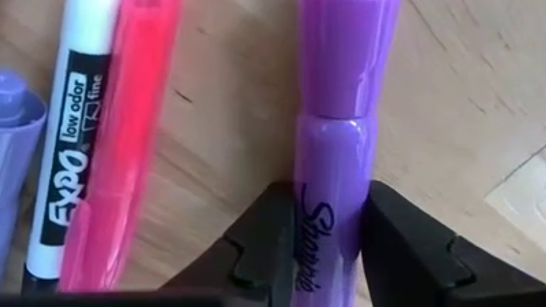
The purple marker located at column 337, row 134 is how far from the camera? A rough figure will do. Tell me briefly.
The depth is 0.08 meters.

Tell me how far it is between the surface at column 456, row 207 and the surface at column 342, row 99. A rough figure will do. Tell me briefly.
I get 0.04 meters.

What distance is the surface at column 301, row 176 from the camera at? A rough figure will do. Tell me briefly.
I'd say 0.09 meters.

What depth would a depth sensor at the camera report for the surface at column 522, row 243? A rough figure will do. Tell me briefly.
0.11 meters, roughly.

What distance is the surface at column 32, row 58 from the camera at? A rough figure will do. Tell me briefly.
Looks like 0.09 meters.

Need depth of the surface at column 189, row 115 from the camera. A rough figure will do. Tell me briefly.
Somewhere near 0.09 meters.

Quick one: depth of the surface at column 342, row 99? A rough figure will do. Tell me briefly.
Looks like 0.08 meters.

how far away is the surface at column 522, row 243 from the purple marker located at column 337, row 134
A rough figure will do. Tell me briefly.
Somewhere around 0.06 meters.

